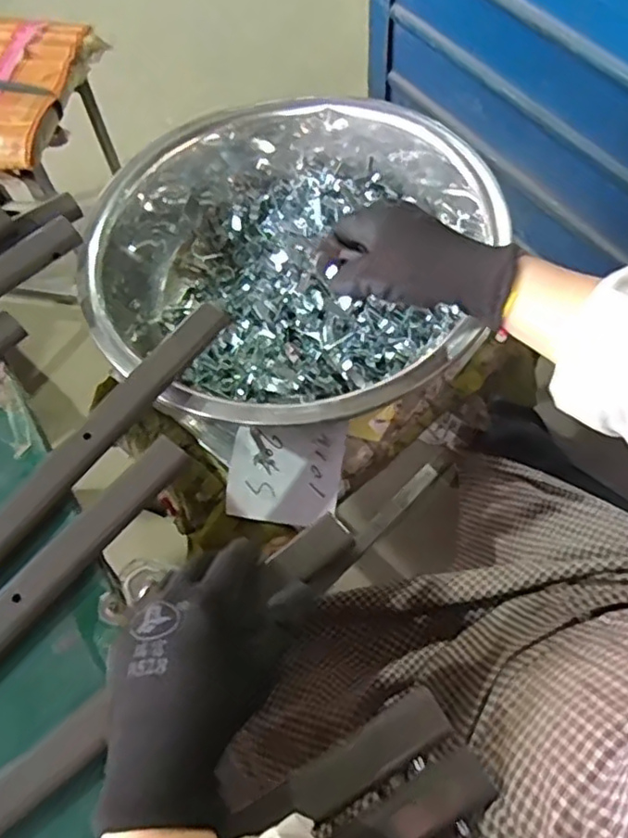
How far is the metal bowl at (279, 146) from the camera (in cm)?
61.2
